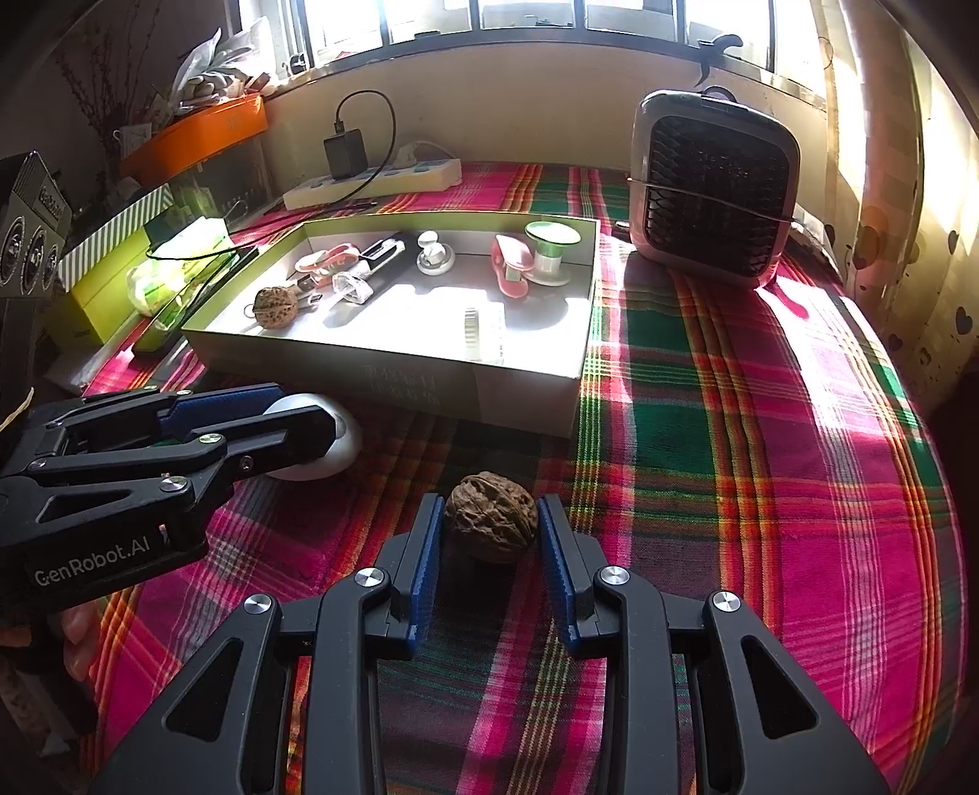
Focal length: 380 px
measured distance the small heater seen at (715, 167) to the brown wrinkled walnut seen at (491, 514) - 0.235 meters
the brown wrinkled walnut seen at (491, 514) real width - 0.028 meters
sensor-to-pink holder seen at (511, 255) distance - 0.206 meters
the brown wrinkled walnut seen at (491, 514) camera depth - 0.105 meters
